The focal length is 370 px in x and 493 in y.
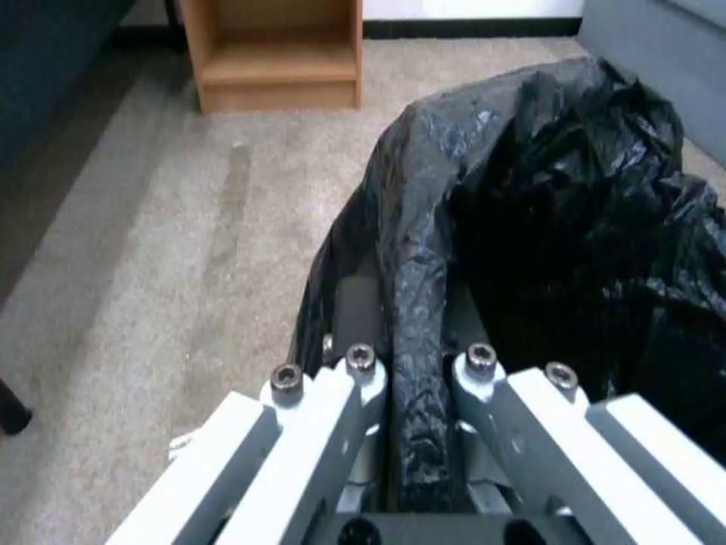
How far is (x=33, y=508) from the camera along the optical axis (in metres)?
0.389

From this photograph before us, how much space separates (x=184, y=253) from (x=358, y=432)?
62.0cm

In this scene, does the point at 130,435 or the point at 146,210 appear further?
the point at 146,210

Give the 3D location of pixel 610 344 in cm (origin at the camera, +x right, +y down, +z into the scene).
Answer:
(15.9, 3.5, 23.3)

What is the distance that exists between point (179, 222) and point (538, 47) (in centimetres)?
121.1

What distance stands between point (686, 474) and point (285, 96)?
96.1 cm

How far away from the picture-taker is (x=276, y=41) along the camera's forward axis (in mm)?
1026

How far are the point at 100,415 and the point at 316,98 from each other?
70.1 cm

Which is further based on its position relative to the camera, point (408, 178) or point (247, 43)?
point (247, 43)

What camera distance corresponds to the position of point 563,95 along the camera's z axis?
149 mm

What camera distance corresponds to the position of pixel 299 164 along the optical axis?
79.8cm

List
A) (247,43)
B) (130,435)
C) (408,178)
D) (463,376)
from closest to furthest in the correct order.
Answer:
(463,376)
(408,178)
(130,435)
(247,43)

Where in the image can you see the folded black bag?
(575, 228)

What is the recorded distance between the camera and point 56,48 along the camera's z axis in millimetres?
558

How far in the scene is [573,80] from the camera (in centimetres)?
15.3

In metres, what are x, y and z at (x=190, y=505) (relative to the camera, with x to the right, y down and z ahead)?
(-0.030, 0.030, 0.063)

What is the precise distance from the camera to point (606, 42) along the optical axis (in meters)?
1.157

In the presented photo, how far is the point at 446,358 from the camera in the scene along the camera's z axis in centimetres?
9.6
